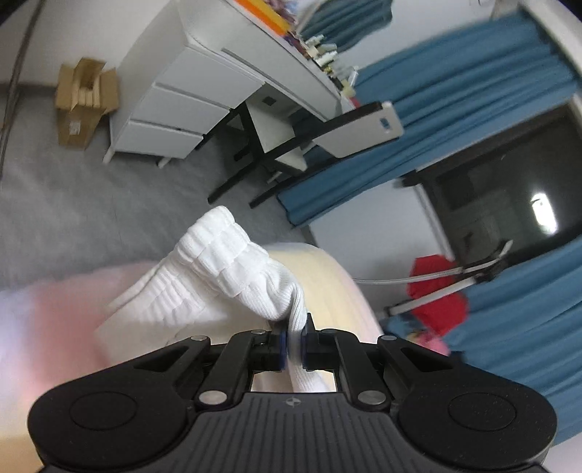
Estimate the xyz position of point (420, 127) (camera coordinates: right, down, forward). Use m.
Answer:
(0.836, -0.836, 1.483)

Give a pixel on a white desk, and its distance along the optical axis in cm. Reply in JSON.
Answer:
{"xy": [204, 91], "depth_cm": 80.9}

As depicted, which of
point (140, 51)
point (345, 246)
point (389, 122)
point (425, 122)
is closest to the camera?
point (140, 51)

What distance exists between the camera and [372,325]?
65.1 centimetres

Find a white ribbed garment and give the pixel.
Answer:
(226, 277)

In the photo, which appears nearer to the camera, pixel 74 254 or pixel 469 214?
pixel 74 254

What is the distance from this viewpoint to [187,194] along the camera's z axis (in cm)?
125.9

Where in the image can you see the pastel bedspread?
[66, 313]

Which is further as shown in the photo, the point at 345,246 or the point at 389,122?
the point at 345,246

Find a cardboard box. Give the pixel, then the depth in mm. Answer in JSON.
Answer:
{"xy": [86, 98], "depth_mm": 663}

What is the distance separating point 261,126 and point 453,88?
134.8 centimetres

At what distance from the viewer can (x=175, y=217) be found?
3.785ft

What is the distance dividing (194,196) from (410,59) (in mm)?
1746

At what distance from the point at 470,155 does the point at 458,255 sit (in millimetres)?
706

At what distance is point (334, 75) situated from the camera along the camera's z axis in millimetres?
1332

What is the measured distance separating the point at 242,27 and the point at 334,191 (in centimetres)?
132.3

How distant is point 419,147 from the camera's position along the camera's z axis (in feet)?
4.936

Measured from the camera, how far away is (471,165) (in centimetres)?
151.1

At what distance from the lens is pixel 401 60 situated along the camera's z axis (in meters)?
1.462

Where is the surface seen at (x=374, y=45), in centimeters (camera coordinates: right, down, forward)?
(56.3, -144.8, 138.5)

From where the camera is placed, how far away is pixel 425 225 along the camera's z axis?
1623 millimetres
